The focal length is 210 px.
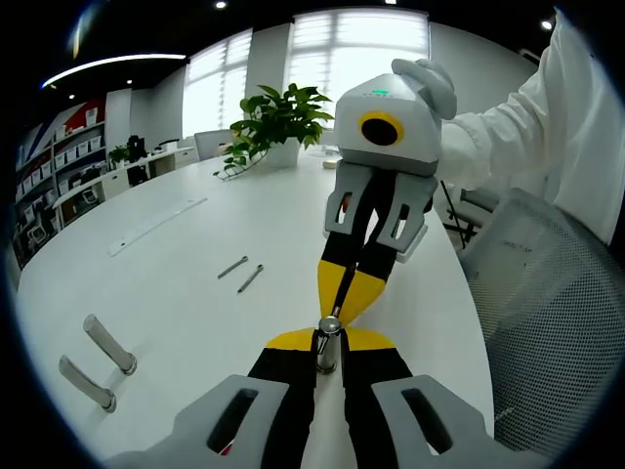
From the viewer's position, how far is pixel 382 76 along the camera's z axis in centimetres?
9.7

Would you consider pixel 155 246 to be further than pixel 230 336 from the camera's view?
Yes

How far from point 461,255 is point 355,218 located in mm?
270

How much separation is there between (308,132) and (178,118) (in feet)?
12.964

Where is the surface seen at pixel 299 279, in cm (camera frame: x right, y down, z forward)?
(-3.2, 4.9, 24.1)

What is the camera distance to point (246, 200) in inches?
18.00

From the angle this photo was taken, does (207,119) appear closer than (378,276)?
No

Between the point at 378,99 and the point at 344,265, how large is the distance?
4.20 inches

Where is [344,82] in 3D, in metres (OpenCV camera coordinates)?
(0.205, -1.796, 1.880)

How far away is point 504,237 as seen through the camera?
0.224m

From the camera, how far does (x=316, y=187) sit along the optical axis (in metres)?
0.573

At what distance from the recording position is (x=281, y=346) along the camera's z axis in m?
0.087

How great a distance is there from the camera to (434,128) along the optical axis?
101 mm

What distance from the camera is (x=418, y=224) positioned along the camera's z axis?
131 mm

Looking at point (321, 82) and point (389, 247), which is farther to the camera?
point (321, 82)

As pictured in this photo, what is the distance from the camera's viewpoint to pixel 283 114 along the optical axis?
65.7 centimetres

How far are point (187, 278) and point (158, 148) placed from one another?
366.5 centimetres
